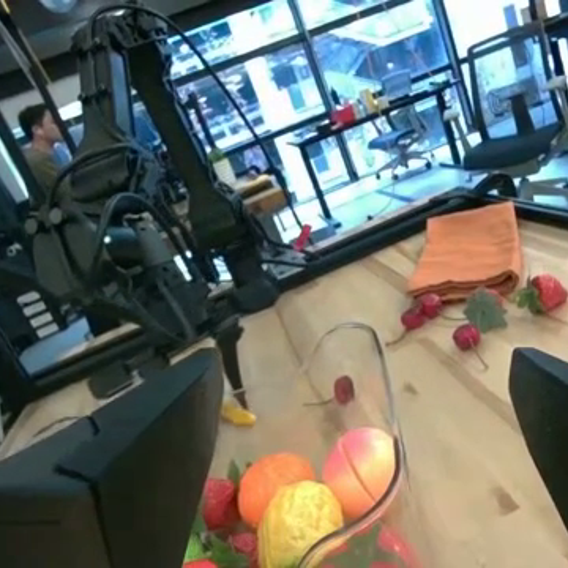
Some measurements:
Q1. From where the fingers are now, what move reaches the lemon at x=300, y=519? Give all three directions.
A1. Left by 2.8 centimeters, down by 15.7 centimeters and forward by 11.3 centimeters.

Q2. Is the gripper more to the left than the strawberry at x=220, y=511 is? True or false?
A2. False.

Q3. What's the remaining forward stroke to the peach-coloured fruit at x=357, y=474?
A3. 14.2 centimeters.

Q4. Forward gap along the approach axis between gripper tips and the strawberry at x=220, y=511?
A4. 15.4 centimeters.

Q5. Relative to the claw's center line in the wrist camera, how far up or down is the peach-coloured fruit at x=357, y=474?
A5. Down by 15.1 centimeters.

